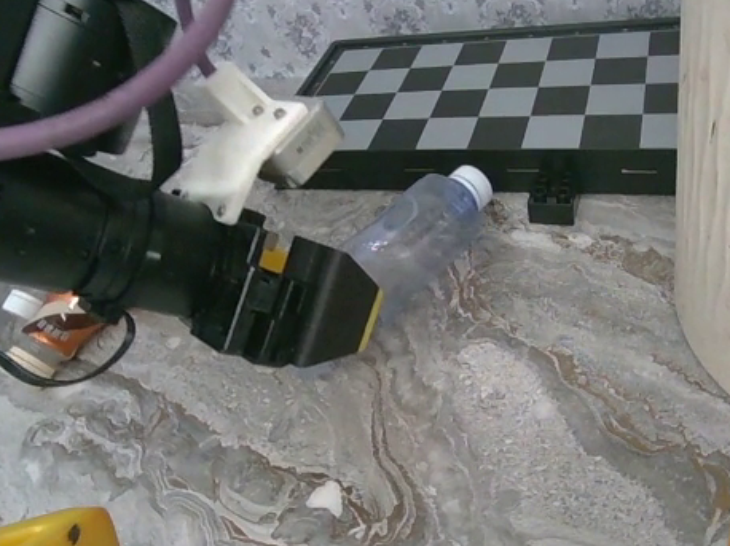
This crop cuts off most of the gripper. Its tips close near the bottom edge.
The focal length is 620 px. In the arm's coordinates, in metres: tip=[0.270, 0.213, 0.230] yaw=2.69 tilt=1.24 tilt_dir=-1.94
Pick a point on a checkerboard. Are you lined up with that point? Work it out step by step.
Checkerboard: pixel (526, 101)
Spot straight below the gripper: below the image
Offset right in the image ≈ 0.052 m
Offset up in the image ≈ 0.402 m
Image right, in the arm's axes = (cos(yaw), sin(yaw)) = (cos(2.69), sin(2.69)) = (-0.900, 0.436)
Image up, in the arm's axes = (-sin(yaw), cos(yaw)) = (-0.436, -0.900)
Move = offset right × image right + offset up × image up = 0.052 × (-0.900, 0.436) + 0.402 × (-0.436, -0.900) = (-0.222, -0.339) m
New position = tip + move = (0.270, 0.213) + (-0.222, -0.339) = (0.048, -0.126) m
Distance to move = √((-0.222)² + (-0.339)²) = 0.405 m
Lined up (within 0.02 m)? 0.405 ≥ 0.02, so no
